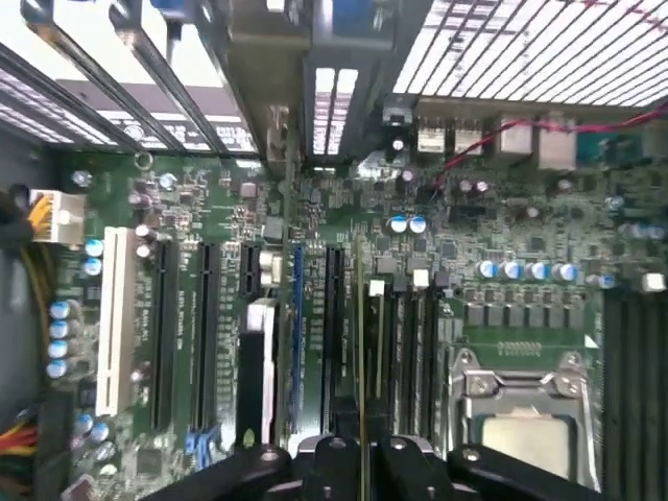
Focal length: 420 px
**Tell me the distance from the camera to the processor socket at pixel <516, 416>. [cm]**
20.2 cm.

**Tell me the distance from the camera to point <74, 121>. [cm]**
16.5 cm.

**Tell me the distance from the camera to point <210, 103>. [cm]**
14.4 cm.

**Tell me the distance from the camera to point <634, 363>. [cm]**
21.1 cm.

**Tell me the distance from the camera to point <617, 392>. [cm]**
21.0 cm.

**Tell me the distance from the camera to point <650, 51>. [cm]**
13.4 cm.

**Let me know the depth of point <381, 200>. [cm]**
21.0 cm.

